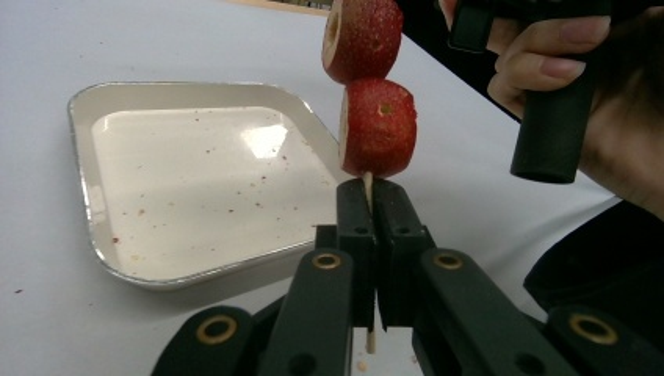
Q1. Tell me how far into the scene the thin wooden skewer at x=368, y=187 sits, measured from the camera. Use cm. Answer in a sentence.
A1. Measured from the camera, the thin wooden skewer at x=368, y=187 is 9.9 cm away.

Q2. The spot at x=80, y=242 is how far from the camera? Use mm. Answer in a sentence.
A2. The spot at x=80, y=242 has a depth from the camera of 153 mm.

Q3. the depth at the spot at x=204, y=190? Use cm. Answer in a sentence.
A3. The spot at x=204, y=190 has a depth from the camera of 19.3 cm.

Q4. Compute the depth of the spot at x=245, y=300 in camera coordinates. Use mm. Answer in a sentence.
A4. The range from the camera to the spot at x=245, y=300 is 158 mm.

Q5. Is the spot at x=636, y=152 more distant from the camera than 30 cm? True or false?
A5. false

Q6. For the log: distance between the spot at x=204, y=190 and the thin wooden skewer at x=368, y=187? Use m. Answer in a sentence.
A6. The spot at x=204, y=190 and the thin wooden skewer at x=368, y=187 are 0.125 m apart.

